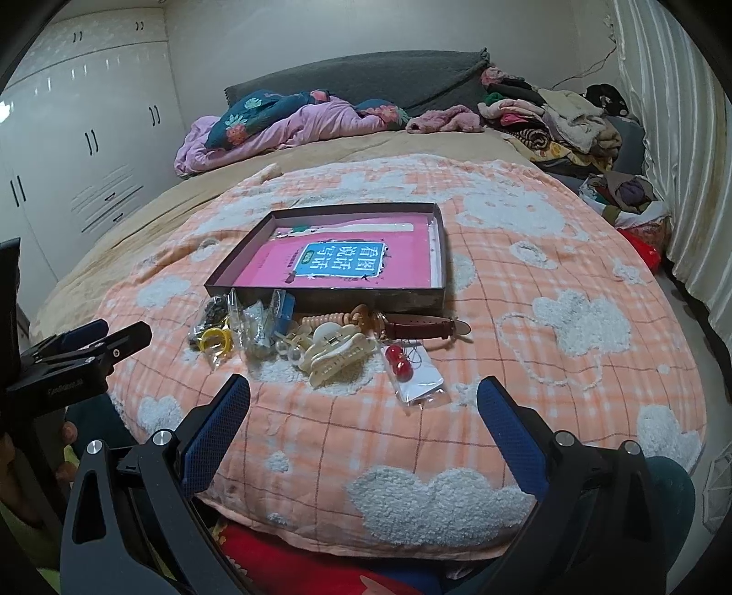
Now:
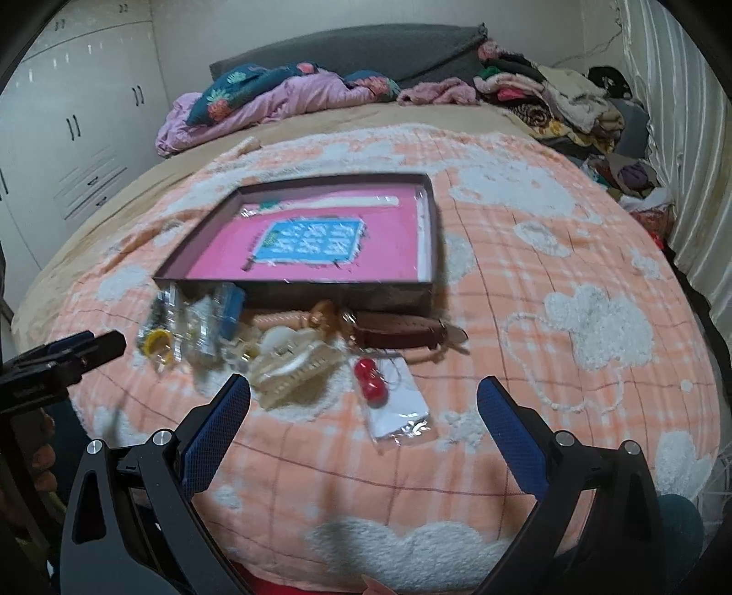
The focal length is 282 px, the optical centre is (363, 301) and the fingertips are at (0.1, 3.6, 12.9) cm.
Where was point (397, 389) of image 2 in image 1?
[419, 367]
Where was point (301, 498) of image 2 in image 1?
[345, 454]
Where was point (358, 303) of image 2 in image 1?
[386, 306]
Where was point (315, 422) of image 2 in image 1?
[355, 394]
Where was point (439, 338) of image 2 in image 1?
[449, 330]
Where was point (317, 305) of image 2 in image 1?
[355, 308]
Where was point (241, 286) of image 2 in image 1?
[291, 293]
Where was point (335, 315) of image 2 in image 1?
[369, 316]
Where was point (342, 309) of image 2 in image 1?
[375, 311]
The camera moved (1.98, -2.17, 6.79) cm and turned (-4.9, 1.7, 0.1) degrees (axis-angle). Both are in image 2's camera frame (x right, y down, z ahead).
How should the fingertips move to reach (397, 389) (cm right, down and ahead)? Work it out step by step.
Same point in image 1: (419, 367)
Lens distortion: small
With the camera's turn undone = (419, 367) rotated by (4.9, -1.7, -0.1) degrees = (410, 342)
Parallax in y = 342 - 389 = -47 px
Pixels from centre = 342 - 301 = 41 px
Depth = (focal length * move down - pixels from centre * move ahead) / parallax = (282 * (-2.17) - 41 * 6.79) / (-47) = (-611.94 - 278.39) / (-47) = -890.33 / (-47) = 18.9 cm
Right of the camera: about 2.4 cm
Down from the camera: about 6.2 cm
From the fingertips = (right, down, depth) - fingertips = (2.4, 6.2, 18.9) - (0.1, 3.6, 12.9) = (2.3, 2.6, 6.0) cm
Between the fingers? no
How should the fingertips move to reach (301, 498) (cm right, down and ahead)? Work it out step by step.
Same point in image 1: (345, 454)
Lens distortion: too large to triangulate
Estimated depth: about 14.7 cm
Right of the camera: about -4.0 cm
Down from the camera: about 12.9 cm
From the fingertips = (right, down, depth) - fingertips = (-4.0, 12.9, 14.7) - (0.1, 3.6, 12.9) = (-4.1, 9.3, 1.8) cm
Between the fingers? no
